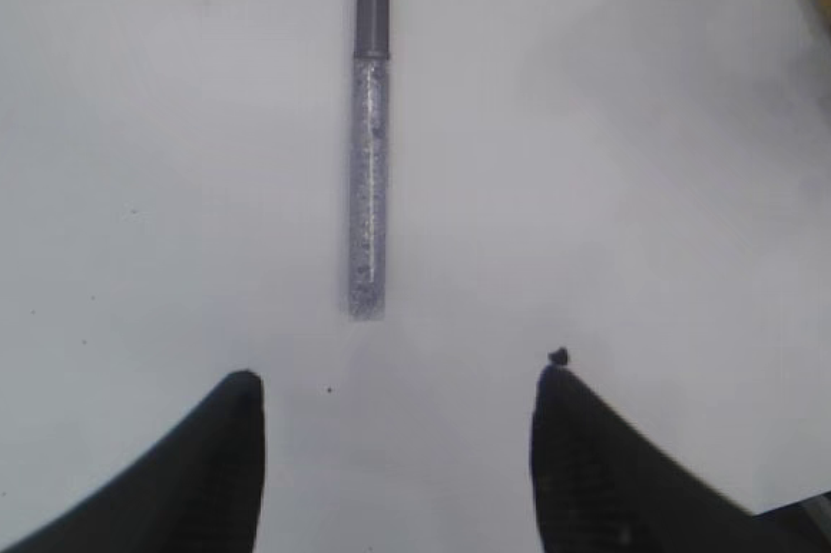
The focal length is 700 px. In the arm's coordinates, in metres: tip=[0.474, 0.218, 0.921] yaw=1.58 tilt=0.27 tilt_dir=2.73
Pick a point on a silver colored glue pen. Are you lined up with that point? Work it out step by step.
Silver colored glue pen: at (371, 39)
Going straight down, the gripper lands at: (352, 280)
Gap right in the picture ≈ 0.006 m
Gap up in the picture ≈ 0.088 m
Picture right, in the arm's axes = (cos(yaw), sin(yaw)) = (cos(1.58), sin(1.58)) = (-0.009, 1.000)
Picture up, in the arm's axes = (-sin(yaw), cos(yaw)) = (-1.000, -0.009)
Move = gap right × picture right + gap up × picture up = 0.006 × (-0.009, 1.000) + 0.088 × (-1.000, -0.009) = (-0.088, 0.005) m
Goal = tip + move = (0.474, 0.218) + (-0.088, 0.005) = (0.386, 0.223) m
Length of the move = √((-0.088)² + 0.005²) = 0.088 m
Lined up (within 0.02 m)? 0.088 ≥ 0.02, so no
